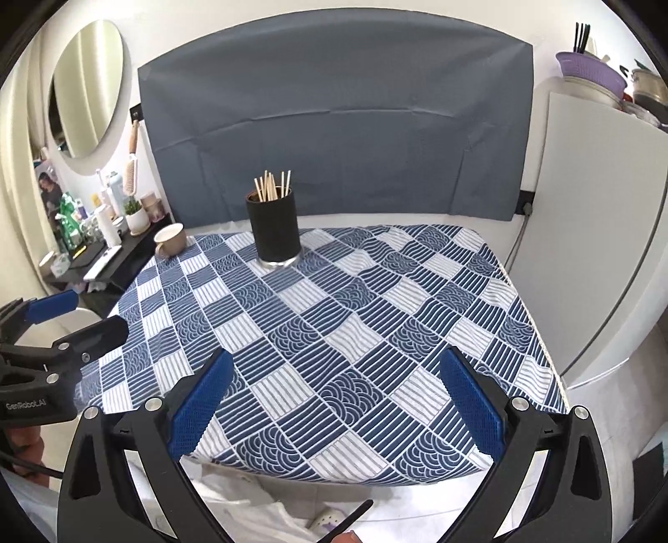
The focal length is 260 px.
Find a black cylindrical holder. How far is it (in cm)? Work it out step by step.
Pixel: (274, 234)
Opposite edges: (252, 230), (297, 223)
Size in pixels = sqrt((297 - 252)^2 + (230 - 223)^2) = 46 px
True size ≈ 9.9 cm
Depth = focal length * true size / size in pixels = 260 * 9.9 / 46 = 56.0 cm
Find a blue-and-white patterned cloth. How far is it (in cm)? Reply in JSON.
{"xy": [355, 318], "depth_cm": 44.3}
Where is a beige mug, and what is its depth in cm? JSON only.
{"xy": [171, 240], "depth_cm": 61.9}
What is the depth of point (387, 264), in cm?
56.6
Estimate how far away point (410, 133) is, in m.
0.573
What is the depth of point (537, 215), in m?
0.623
